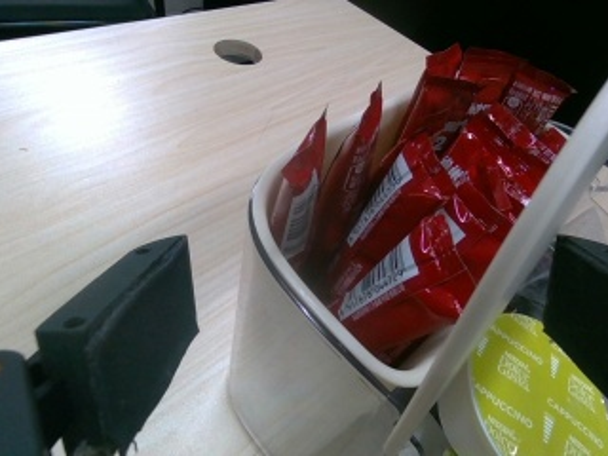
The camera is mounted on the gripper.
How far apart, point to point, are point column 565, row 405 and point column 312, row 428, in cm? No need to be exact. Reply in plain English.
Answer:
Taking depth into account, point column 565, row 405 and point column 312, row 428 are 8 centimeters apart.
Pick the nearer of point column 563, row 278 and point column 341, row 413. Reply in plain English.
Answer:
Comparing how far point column 563, row 278 and point column 341, row 413 are from the camera, the nearer is point column 563, row 278.
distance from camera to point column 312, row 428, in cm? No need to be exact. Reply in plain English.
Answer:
Point column 312, row 428 sits 14 centimeters from the camera.
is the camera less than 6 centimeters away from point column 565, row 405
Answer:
nope
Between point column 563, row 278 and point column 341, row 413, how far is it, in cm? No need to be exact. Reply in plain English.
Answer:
Going straight from point column 341, row 413 to point column 563, row 278 covers 7 centimeters.
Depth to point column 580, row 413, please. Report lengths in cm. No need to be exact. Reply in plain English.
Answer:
The camera sees point column 580, row 413 at a depth of 12 centimeters.
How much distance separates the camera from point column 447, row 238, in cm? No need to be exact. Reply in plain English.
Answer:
The range from the camera to point column 447, row 238 is 10 centimeters.
